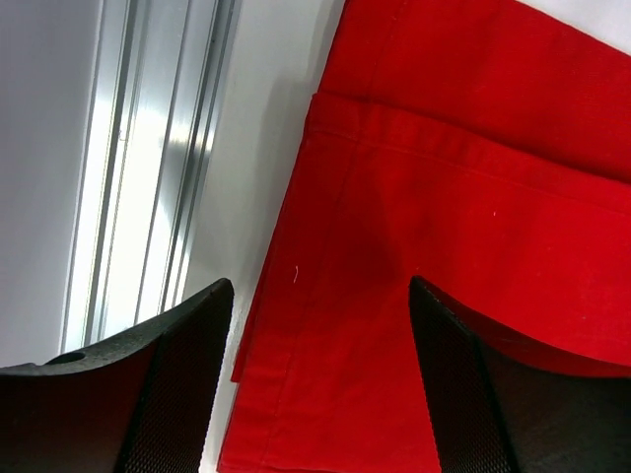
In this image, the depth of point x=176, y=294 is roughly 16 centimetres.
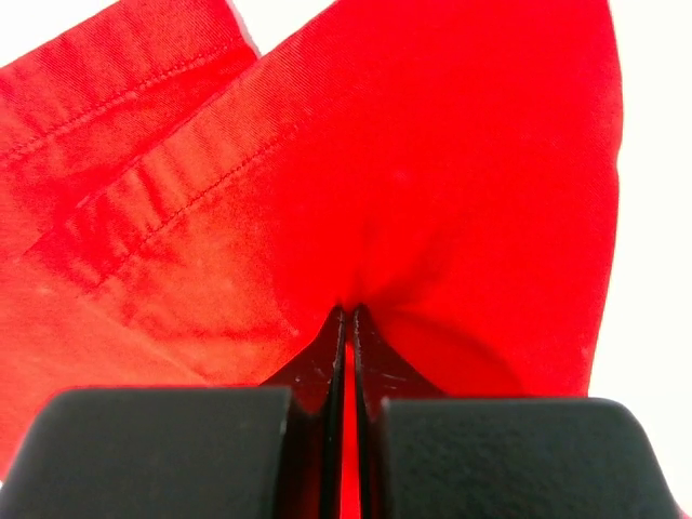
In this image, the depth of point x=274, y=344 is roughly 15 centimetres.
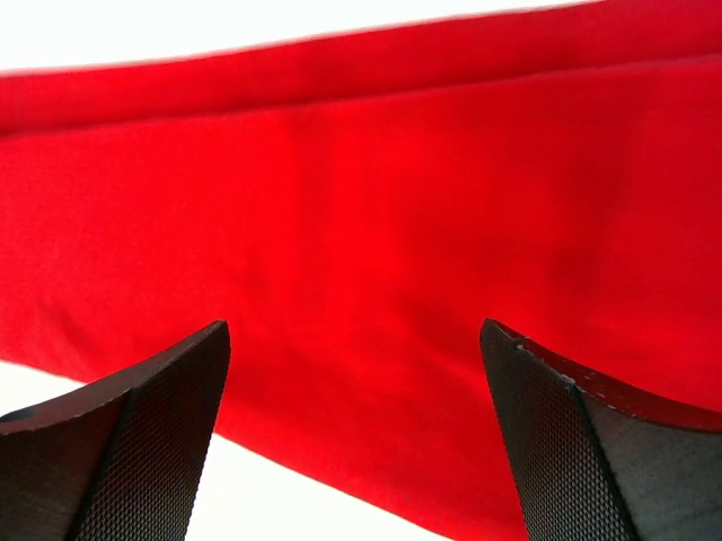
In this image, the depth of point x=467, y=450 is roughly 21 centimetres.
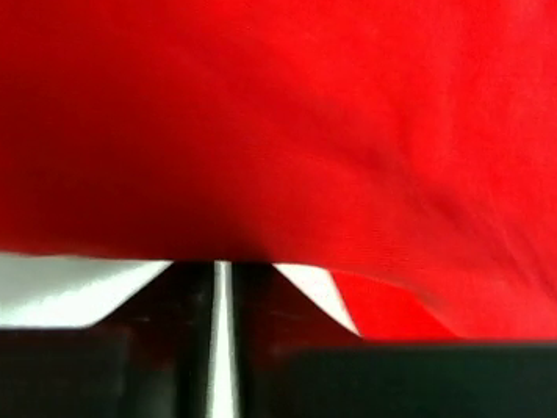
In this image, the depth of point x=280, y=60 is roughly 14 centimetres.
